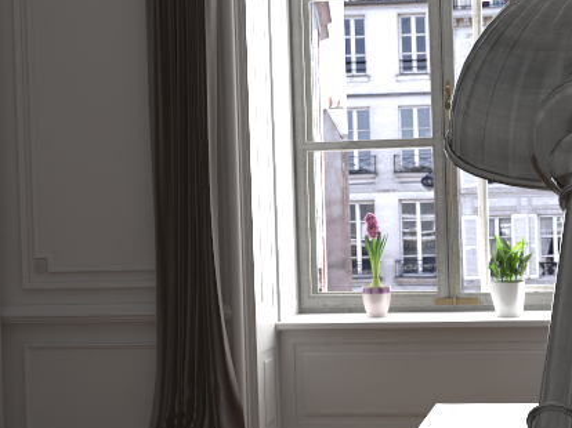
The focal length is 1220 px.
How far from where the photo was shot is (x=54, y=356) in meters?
5.43

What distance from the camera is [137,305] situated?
17.5 feet

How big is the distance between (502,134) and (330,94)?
7926 mm

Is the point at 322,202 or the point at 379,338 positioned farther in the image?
the point at 322,202

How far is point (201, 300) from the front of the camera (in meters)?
5.13

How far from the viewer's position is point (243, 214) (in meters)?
5.18

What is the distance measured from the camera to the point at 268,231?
5417 millimetres

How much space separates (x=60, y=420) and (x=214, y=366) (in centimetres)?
81

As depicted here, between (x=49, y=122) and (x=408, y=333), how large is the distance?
71.7 inches

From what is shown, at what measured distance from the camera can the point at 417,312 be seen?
18.6 ft

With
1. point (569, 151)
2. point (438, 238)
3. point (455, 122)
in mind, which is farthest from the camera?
point (438, 238)

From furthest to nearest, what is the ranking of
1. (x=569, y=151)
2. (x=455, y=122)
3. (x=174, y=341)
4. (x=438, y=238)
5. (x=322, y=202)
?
(x=322, y=202) → (x=438, y=238) → (x=174, y=341) → (x=455, y=122) → (x=569, y=151)

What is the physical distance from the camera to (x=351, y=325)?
5400 mm

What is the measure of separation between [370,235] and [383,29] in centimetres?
331

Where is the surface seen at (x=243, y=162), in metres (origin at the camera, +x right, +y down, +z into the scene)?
(-0.17, -0.22, 5.18)

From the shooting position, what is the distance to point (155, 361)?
5318 mm

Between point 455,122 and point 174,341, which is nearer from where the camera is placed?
point 455,122

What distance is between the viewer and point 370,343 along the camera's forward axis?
17.8 ft

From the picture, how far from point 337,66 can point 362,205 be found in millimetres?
989

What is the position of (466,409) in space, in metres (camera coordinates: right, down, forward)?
(0.44, 0.47, 2.94)

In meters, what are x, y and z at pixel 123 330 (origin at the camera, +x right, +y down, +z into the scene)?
(-0.69, 0.50, 5.36)

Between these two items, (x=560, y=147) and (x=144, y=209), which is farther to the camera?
(x=144, y=209)

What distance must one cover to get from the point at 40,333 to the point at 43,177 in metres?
0.68
